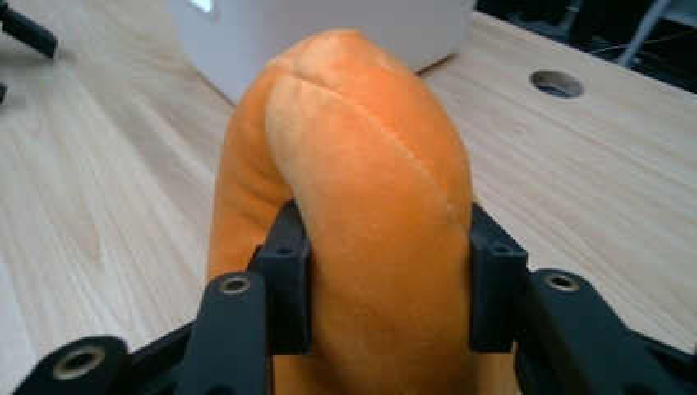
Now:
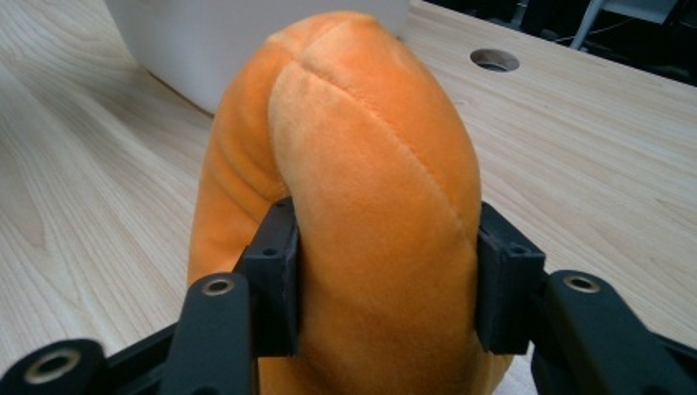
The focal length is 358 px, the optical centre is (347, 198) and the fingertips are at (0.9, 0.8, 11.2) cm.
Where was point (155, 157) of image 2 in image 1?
[205, 171]
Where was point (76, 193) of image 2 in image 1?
[130, 205]
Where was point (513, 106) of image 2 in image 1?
[577, 138]
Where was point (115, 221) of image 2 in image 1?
[167, 239]
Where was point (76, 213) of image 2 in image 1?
[129, 227]
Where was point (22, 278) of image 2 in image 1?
[78, 293]
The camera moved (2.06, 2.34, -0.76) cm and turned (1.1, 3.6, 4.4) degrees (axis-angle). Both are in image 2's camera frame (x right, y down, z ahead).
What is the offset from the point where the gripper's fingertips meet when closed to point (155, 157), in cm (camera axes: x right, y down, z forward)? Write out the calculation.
Match in image 1: (205, 171)
Lens distortion: small
Without the rotation = (205, 171) rotated by (-1.1, -3.6, -4.4) degrees = (177, 189)
Parallax in y = 189 - 157 = 32 px
Pixels from centre = 189 - 198 = -9 px
Depth = (focal length * move down - pixels from centre * move ahead) / parallax = (358 * 2.34 - (-9) * (-0.76)) / 32 = (837.72 - 6.84) / 32 = 830.88 / 32 = 26.0 cm
Right of the camera = (x - centre x) * depth / focal length = (155 - 347) * 26.0 / 358 = -13.9 cm
Down from the camera = (y - centre y) * depth / focal length = (157 - 198) * 26.0 / 358 = -3.0 cm
Offset = (right, down, depth) - fingertips = (-13.9, -3.0, 26.0) - (0.9, 0.8, 11.2) = (-14.8, -3.8, 14.8) cm
Would closing now pinch that exact spot? no
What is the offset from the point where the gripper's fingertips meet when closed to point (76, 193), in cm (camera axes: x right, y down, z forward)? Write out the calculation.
Match in image 1: (130, 205)
Lens distortion: small
Without the rotation = (130, 205) rotated by (-1.1, -3.6, -4.4) degrees = (99, 231)
Parallax in y = 231 - 193 = 38 px
Pixels from centre = 231 - 198 = 33 px
Depth = (focal length * move down - pixels from centre * move ahead) / parallax = (358 * 2.34 - 33 * (-0.76)) / 38 = (837.72 - (-25.08)) / 38 = 862.8 / 38 = 22.7 cm
Right of the camera ≈ -17.4 cm
Down from the camera ≈ -0.3 cm
Offset = (right, down, depth) - fingertips = (-17.4, -0.3, 22.7) - (0.9, 0.8, 11.2) = (-18.3, -1.1, 11.5) cm
Would closing now pinch that exact spot? no
